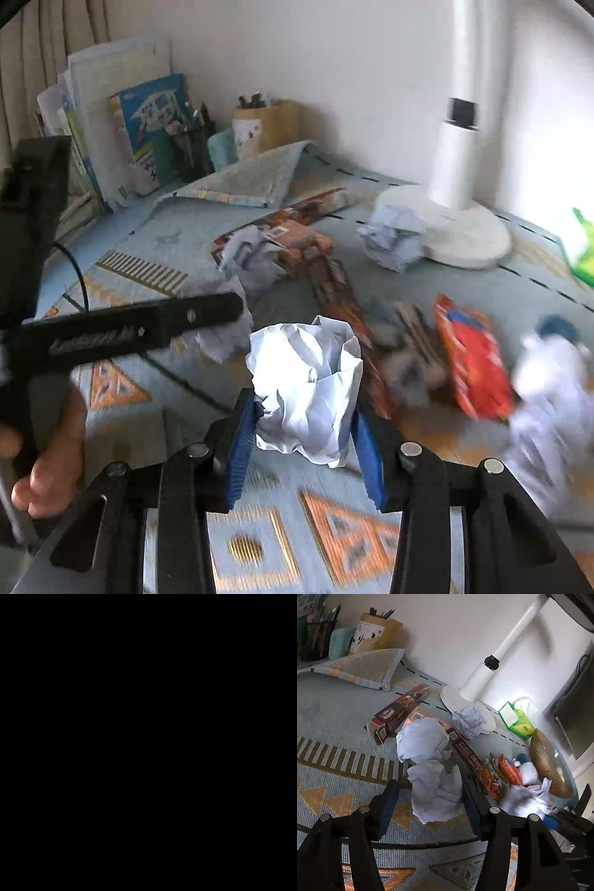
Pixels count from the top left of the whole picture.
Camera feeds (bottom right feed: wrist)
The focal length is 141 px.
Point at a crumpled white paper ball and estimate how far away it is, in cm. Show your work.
Location: (437, 795)
Opposite edges: (411, 794), (462, 787)
Span in the image = √((462 − 411)² + (794 − 787)²) = 51 px
Real span ≈ 3.9 cm
Depth = focal length × real span ÷ span in the image = 141 × 3.9 ÷ 51 = 10.8 cm
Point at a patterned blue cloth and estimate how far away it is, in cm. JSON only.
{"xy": [316, 735], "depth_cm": 11.3}
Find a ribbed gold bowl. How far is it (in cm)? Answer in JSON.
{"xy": [544, 763], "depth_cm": 26.5}
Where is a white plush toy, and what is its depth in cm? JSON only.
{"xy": [528, 774], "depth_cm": 22.0}
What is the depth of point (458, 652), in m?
0.296
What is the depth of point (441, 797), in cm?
9.9
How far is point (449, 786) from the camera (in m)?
0.103
